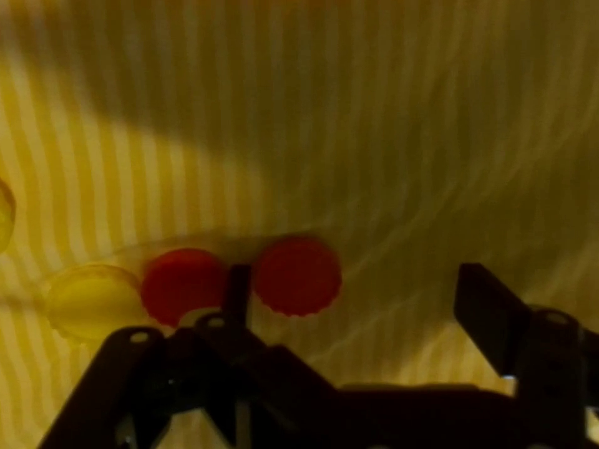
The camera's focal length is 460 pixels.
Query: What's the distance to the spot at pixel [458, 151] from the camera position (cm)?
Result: 15cm, roughly.
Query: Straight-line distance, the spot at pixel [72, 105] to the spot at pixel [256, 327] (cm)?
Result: Around 10cm.
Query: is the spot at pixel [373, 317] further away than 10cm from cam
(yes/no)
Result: Yes
